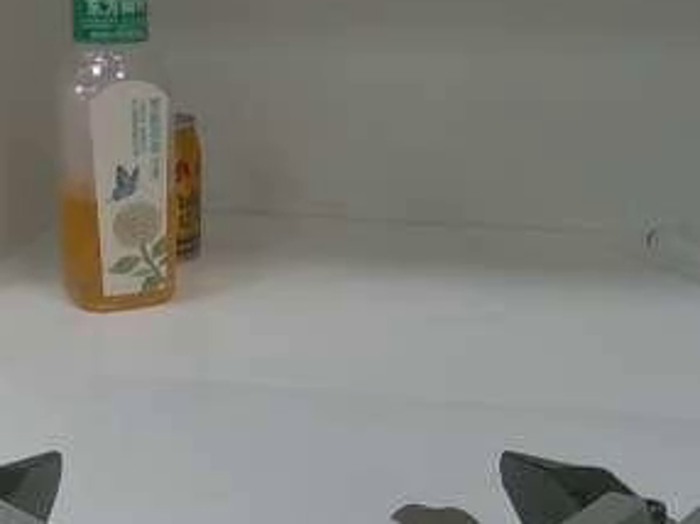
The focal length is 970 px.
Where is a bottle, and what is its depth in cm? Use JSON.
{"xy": [118, 199], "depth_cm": 52.2}
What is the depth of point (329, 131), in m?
0.724
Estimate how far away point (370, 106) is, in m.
0.713
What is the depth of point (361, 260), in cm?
63.8
